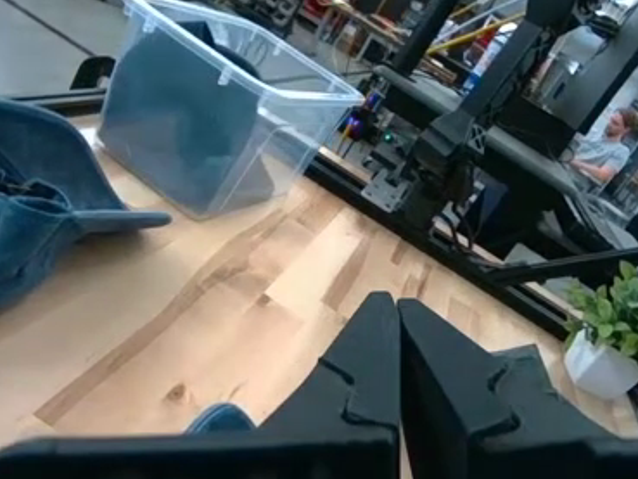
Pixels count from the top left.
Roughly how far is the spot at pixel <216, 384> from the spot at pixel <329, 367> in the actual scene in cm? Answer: Approximately 29 cm.
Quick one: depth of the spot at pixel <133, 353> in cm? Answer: About 34 cm from the camera.
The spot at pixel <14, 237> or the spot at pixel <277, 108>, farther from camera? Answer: The spot at pixel <277, 108> is the more distant one.
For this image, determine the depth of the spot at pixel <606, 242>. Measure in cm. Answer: It's about 87 cm away.
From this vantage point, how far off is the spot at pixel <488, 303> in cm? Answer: Maybe 65 cm.
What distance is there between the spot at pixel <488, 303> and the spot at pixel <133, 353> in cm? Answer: The distance is about 44 cm.
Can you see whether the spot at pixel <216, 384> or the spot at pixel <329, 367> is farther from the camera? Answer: The spot at pixel <216, 384>, it's more distant.
